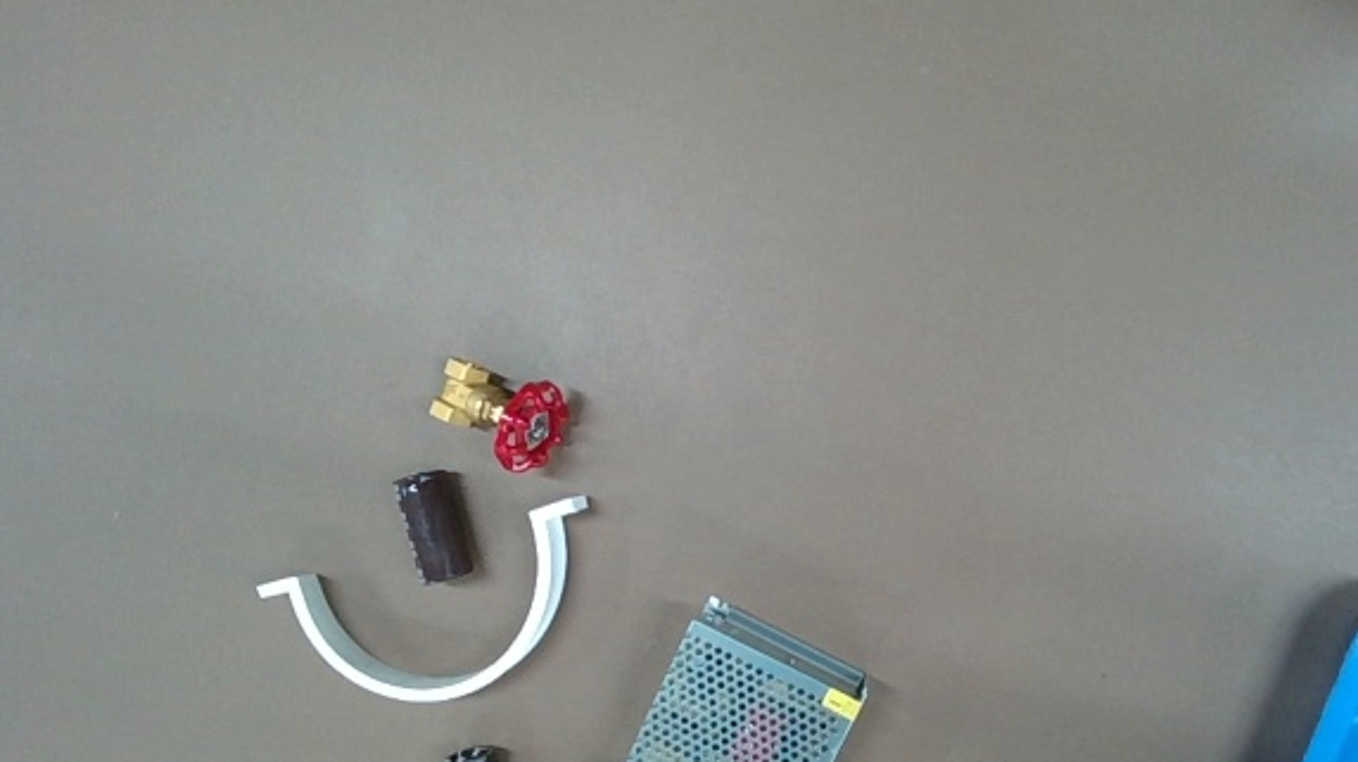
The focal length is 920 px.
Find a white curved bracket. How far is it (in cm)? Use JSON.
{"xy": [324, 630], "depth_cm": 53.0}
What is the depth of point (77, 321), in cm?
55.1
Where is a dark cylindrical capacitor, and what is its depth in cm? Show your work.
Pixel: (430, 494)
Edges: (423, 474), (453, 579)
Apparent size = √((453 − 423)² + (579 − 474)²) = 109 px
Actual size ≈ 6.1 cm
Depth = focal length × actual size ÷ apparent size = 920 × 6.1 ÷ 109 = 51.5 cm
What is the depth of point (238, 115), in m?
0.528
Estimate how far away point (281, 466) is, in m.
0.544
